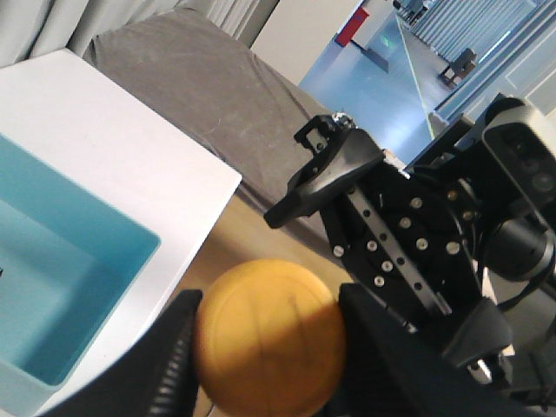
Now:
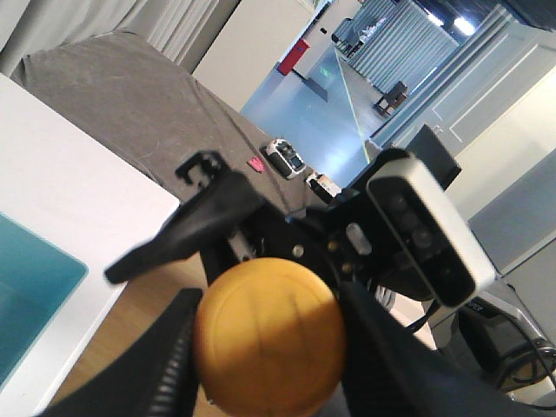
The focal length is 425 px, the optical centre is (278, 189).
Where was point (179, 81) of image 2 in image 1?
[238, 56]
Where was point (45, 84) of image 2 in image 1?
[114, 64]
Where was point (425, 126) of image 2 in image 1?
[500, 94]
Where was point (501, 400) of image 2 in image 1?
on the gripper
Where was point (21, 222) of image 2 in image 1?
[98, 196]
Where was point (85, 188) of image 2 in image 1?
[154, 164]
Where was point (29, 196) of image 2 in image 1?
[104, 171]
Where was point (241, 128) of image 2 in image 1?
[300, 102]
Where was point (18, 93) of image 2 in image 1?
[90, 72]
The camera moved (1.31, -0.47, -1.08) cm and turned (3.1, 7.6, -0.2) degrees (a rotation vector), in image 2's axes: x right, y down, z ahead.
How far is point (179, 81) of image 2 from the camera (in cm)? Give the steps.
Same point in image 1: (238, 56)
Lens distortion: small
Corrected for the turn = (238, 56) rotated by (-3.1, -7.6, 0.2) degrees = (182, 78)
Disparity in x = 182 − 179 = 3 px, too small to triangulate
Estimated depth ≈ 149.2 cm
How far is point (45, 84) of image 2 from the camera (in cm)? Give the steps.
Same point in image 1: (114, 64)
Lens distortion: small
Corrected for the turn = (114, 64) rotated by (-3.1, -7.6, 0.2) degrees = (49, 81)
Disparity in x = 49 − 45 = 4 px, too small to triangulate
Estimated depth ≈ 98.3 cm
